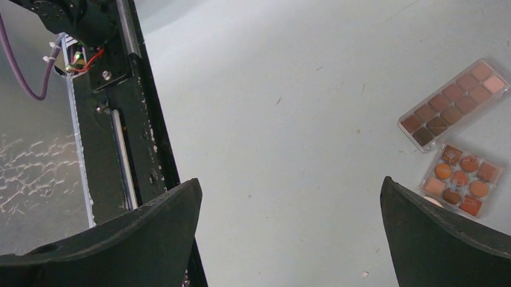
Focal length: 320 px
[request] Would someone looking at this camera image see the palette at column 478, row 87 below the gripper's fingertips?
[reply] no
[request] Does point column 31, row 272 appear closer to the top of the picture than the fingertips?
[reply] no
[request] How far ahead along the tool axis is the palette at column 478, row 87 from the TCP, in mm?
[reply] 218
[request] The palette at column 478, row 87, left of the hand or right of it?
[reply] right
